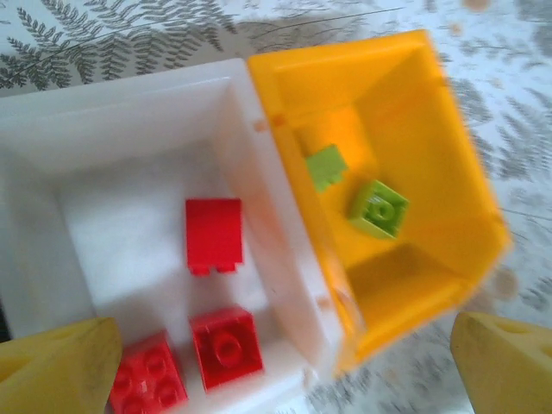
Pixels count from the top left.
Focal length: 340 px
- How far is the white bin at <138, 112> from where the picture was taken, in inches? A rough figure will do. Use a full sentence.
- Looking through the camera, the white bin at <138, 112> is about 6 in away.
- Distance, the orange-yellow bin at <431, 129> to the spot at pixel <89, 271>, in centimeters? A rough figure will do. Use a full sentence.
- The real-world distance between the orange-yellow bin at <431, 129> and the spot at pixel <89, 271> is approximately 23 cm.
